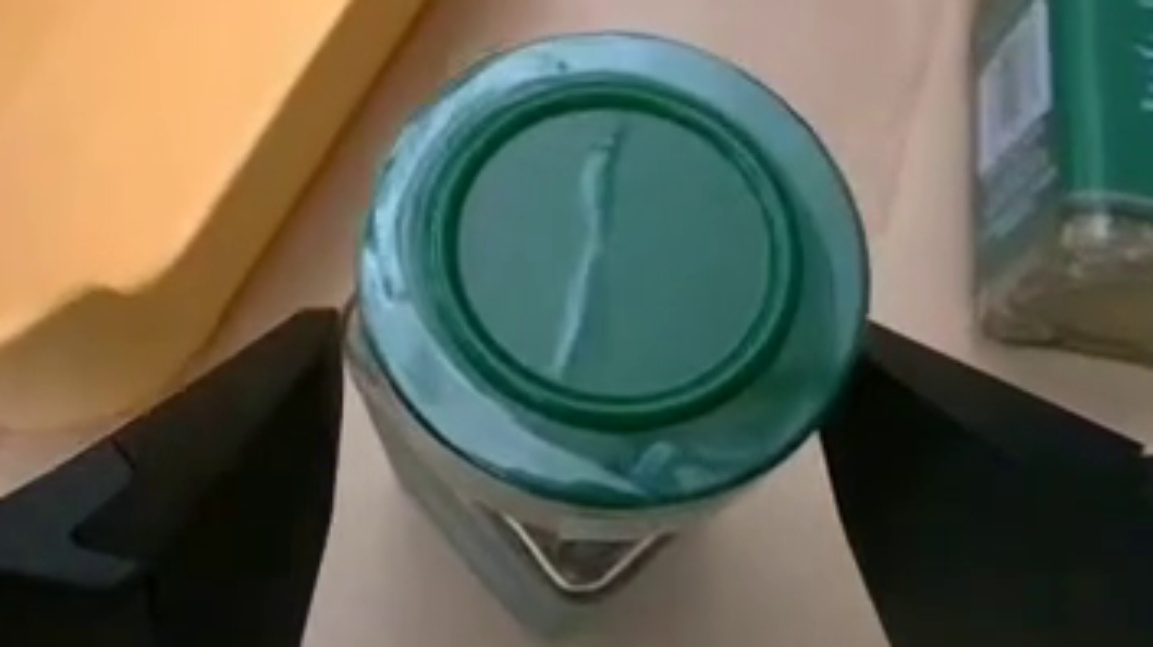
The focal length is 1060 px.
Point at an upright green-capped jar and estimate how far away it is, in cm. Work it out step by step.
Position in the image: (609, 318)
Endpoints: (442, 94), (747, 486)
Size in the image = sqrt((747 - 442)^2 + (486 - 94)^2) = 497 px
True size ≈ 4.1 cm
Distance from the camera = focal length * true size / size in the image = 1060 * 4.1 / 497 = 8.7 cm
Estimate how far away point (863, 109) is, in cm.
22.8
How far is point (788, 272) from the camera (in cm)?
8.5
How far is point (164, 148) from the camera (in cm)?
22.5
